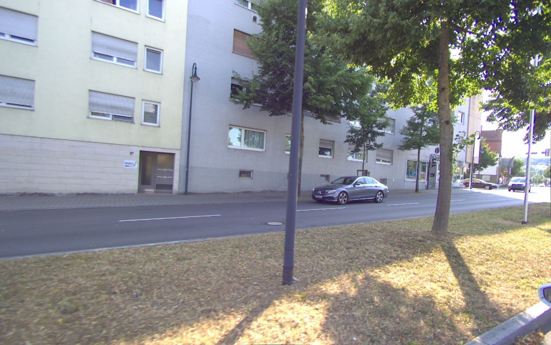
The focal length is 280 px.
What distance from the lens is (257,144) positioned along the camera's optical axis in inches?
731

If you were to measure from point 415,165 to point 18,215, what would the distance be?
26.1 meters

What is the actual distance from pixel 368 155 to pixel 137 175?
710 inches

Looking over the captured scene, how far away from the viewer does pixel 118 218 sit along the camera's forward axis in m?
8.16

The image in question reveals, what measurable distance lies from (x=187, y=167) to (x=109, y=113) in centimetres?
447

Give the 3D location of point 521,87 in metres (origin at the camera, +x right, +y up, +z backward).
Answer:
(5.31, 1.82, -6.15)

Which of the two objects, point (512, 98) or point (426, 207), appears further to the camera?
point (426, 207)

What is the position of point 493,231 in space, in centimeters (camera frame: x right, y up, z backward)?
(545, -138, -715)

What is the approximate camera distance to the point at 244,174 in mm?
18114

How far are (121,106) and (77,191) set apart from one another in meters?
4.37

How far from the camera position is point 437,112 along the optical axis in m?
6.45

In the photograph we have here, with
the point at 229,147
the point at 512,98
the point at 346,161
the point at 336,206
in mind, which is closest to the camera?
the point at 512,98

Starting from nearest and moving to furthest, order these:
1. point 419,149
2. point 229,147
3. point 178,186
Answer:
point 178,186, point 229,147, point 419,149

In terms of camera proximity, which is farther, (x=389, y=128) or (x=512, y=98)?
(x=389, y=128)

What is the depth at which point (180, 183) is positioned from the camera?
51.2 feet

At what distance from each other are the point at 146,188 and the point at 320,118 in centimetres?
1138

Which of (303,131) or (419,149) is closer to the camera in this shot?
(303,131)

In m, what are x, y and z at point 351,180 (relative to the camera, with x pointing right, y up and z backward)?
(4.40, -0.33, -16.81)

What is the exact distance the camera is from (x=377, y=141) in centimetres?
2500

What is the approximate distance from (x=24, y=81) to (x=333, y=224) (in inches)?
552

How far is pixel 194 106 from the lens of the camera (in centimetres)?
1582

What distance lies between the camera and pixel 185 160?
614 inches

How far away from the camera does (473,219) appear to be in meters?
8.99
